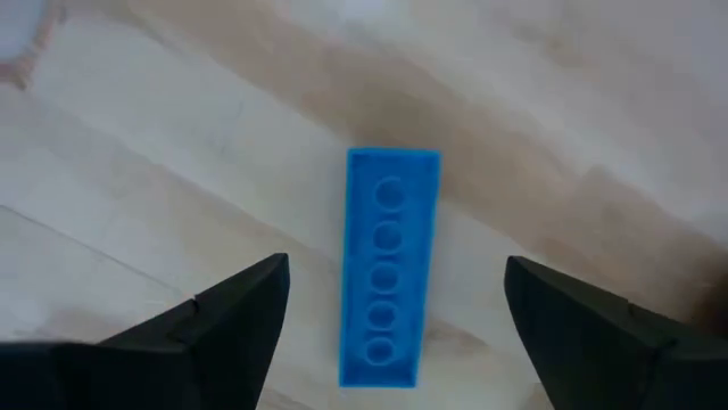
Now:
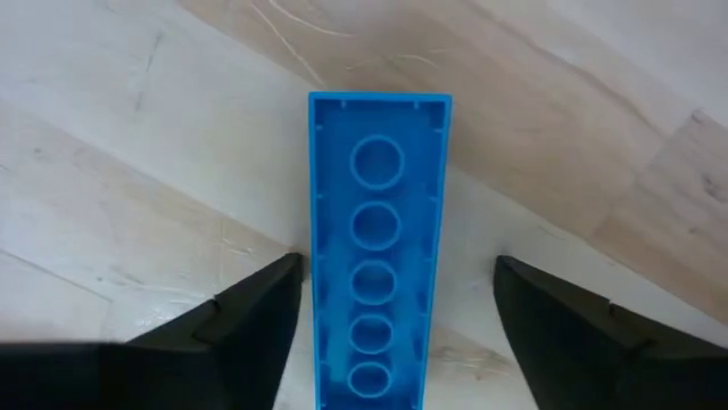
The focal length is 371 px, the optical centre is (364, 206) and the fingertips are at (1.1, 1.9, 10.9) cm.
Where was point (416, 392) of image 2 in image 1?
[413, 361]
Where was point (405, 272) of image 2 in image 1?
[407, 272]
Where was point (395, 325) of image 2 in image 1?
[399, 309]
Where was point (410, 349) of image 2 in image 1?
[409, 328]
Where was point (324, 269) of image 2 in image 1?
[351, 268]
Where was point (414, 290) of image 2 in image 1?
[413, 285]
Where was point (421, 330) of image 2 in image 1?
[417, 314]
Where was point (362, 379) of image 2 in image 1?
[372, 352]
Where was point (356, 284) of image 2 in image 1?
[373, 278]
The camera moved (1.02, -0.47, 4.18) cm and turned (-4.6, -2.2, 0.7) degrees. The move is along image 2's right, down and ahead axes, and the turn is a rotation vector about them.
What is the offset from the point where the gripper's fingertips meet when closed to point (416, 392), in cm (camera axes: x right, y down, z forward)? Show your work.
Same point in image 1: (413, 361)
Lens distortion: small
Corrected for the turn = (413, 361) rotated by (4.6, 2.2, -0.7) degrees = (428, 327)
Disparity in y = 327 − 392 = -65 px
Pixels from centre = 327 − 206 = 121 px
Depth = (focal length × move down − pixels from centre × move ahead) / disparity = (371 × (-0.47) − 121 × 4.18) / (-65) = (-174.37 − 505.78) / (-65) = -680.15 / (-65) = 10.5 cm
Right of the camera = (x − centre x) × depth / focal length = (416 − 364) × 10.5 / 371 = 1.5 cm
Down from the camera = (y − centre y) × depth / focal length = (392 − 206) × 10.5 / 371 = 5.3 cm
Offset = (right, down, depth) − fingertips = (1.5, 5.3, 10.5) − (1.1, 1.9, 10.9) = (0.4, 3.4, -0.4) cm
Is that point where the fingertips would close? no
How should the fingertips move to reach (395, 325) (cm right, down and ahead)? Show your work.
Same point in image 1: (399, 309)
Lens distortion: small
Corrected for the turn = (399, 309) rotated by (4.6, 2.2, -0.7) degrees = (414, 277)
Disparity in y = 277 − 325 = -48 px
Pixels from centre = 277 − 206 = 71 px
Depth = (focal length × move down − pixels from centre × move ahead) / disparity = (371 × (-0.47) − 71 × 4.18) / (-48) = (-174.37 − 296.78) / (-48) = -471.15 / (-48) = 9.8 cm
Right of the camera = (x − centre x) × depth / focal length = (395 − 364) × 9.8 / 371 = 0.8 cm
Down from the camera = (y − centre y) × depth / focal length = (325 − 206) × 9.8 / 371 = 3.1 cm
Offset = (right, down, depth) − fingertips = (0.8, 3.1, 9.8) − (1.1, 1.9, 10.9) = (-0.3, 1.2, -1.1) cm
Is that point where the fingertips would close? yes
